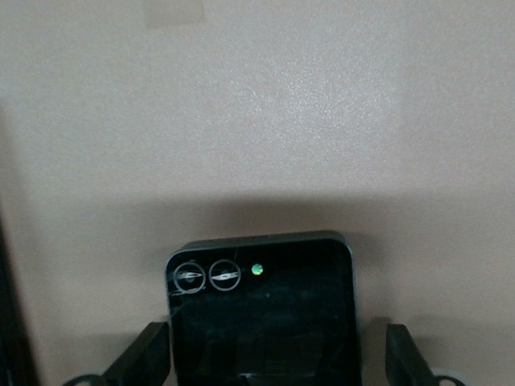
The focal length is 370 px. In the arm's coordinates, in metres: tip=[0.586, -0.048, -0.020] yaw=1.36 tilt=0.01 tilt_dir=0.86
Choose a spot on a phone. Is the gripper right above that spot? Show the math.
Phone: at (266, 343)
Going straight down, the gripper lands at: (278, 332)
Error right in the image ≈ -0.003 m
Error up in the image ≈ 0.009 m (as if seen from straight overhead; perspective puts the point's pixel below the landing spot)
Image right, in the arm's axes = (cos(yaw), sin(yaw)) = (cos(1.36), sin(1.36)) = (0.209, 0.978)
Image up, in the arm's axes = (-sin(yaw), cos(yaw)) = (-0.978, 0.209)
Move = error right * image right + error up * image up = -0.003 * (0.209, 0.978) + 0.009 * (-0.978, 0.209) = (-0.009, -0.001) m
New position = tip + move = (0.586, -0.048) + (-0.009, -0.001) = (0.577, -0.049) m
Length of the move = sqrt((-0.009)^2 + (-0.001)^2) = 0.009 m
Lined up (within 0.02 m)? 0.009 < 0.02, so yes
